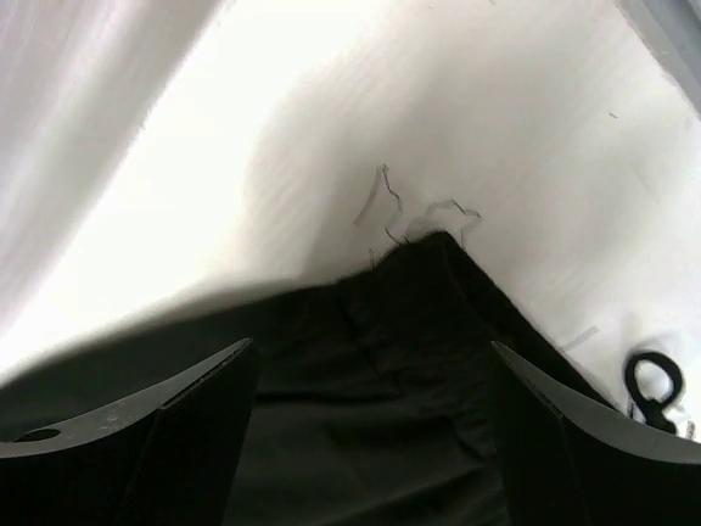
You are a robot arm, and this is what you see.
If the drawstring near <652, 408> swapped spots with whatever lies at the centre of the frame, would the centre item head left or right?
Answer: Right.
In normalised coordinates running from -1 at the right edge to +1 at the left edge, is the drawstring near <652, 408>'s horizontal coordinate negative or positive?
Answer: Negative.
